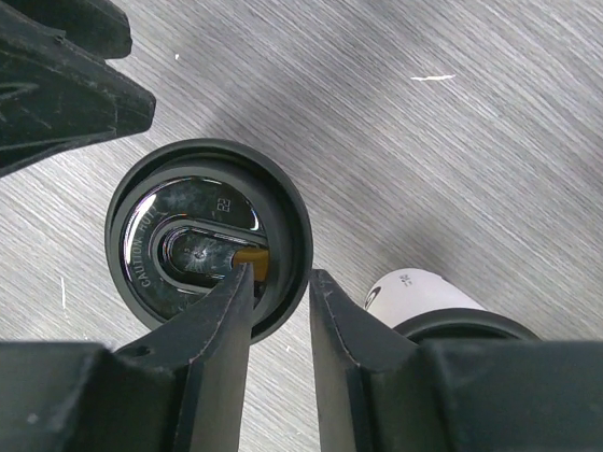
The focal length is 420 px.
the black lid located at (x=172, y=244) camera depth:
160 millimetres
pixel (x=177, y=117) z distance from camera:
271 millimetres
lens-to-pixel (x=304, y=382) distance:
305 millimetres
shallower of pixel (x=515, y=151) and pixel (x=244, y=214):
pixel (x=244, y=214)
